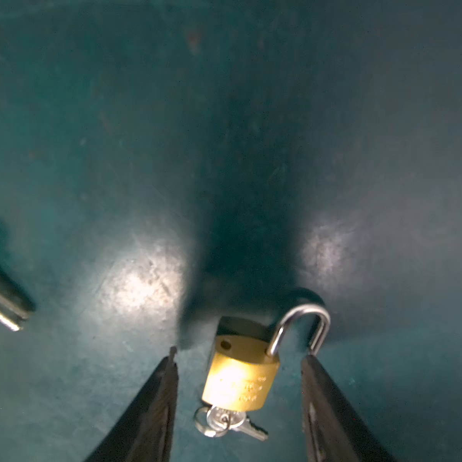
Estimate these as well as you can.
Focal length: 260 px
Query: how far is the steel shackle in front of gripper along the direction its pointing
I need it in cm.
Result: 0.8 cm
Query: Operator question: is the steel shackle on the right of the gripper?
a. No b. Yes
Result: b.
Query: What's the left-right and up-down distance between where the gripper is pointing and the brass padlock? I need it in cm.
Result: right by 0.3 cm / up by 0.5 cm
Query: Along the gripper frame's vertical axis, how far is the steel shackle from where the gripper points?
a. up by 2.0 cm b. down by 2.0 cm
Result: a.
